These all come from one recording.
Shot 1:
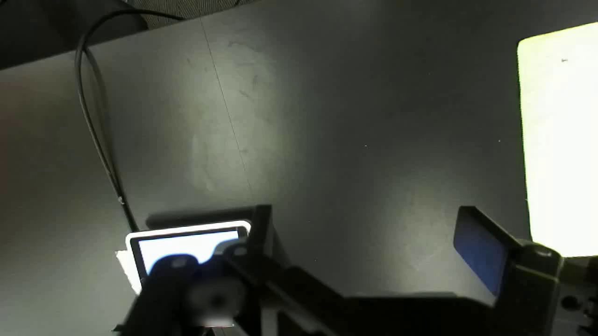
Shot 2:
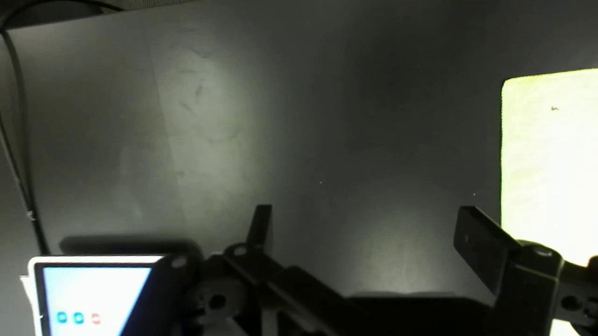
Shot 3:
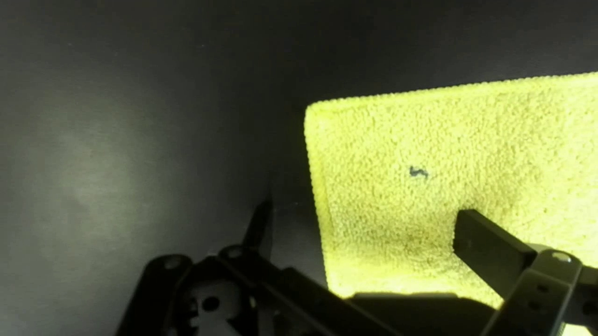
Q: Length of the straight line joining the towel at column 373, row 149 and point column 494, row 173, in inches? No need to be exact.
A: 2
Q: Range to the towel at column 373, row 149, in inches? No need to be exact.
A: 6
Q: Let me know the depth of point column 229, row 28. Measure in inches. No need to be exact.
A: 6
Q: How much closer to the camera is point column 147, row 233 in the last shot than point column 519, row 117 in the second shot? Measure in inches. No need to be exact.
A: 8
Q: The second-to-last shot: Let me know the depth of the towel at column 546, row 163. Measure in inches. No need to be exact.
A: 14
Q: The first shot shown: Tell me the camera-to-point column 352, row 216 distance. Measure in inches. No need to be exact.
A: 22
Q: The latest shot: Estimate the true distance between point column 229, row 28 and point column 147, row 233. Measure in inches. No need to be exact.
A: 4
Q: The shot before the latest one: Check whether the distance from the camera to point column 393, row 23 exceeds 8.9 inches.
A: yes
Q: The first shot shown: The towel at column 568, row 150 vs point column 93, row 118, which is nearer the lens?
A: towel at column 568, row 150
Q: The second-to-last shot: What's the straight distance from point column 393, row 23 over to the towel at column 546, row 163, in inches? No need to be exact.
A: 9
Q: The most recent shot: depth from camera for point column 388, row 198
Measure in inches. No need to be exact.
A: 6
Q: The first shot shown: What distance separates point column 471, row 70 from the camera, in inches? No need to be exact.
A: 17
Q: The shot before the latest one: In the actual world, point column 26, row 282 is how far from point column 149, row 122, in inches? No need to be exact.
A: 17
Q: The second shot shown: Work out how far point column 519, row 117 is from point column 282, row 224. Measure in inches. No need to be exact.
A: 12
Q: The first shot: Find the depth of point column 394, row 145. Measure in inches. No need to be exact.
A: 20
